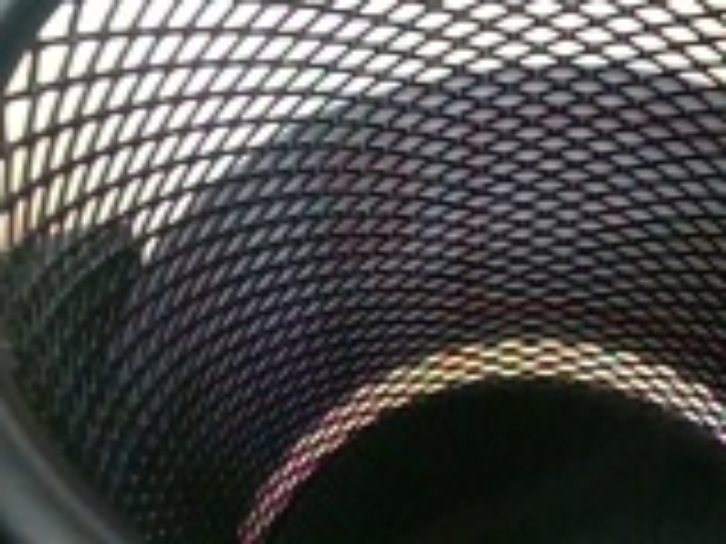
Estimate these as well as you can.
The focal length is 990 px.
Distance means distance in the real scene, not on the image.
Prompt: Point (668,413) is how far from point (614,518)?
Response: about 0.9 in

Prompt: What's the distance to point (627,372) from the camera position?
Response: about 6.1 in

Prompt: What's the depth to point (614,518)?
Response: about 5.4 in

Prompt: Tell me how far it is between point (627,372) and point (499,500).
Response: about 1.2 in

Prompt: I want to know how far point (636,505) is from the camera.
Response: about 5.5 in

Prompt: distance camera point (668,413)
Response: about 6.0 in

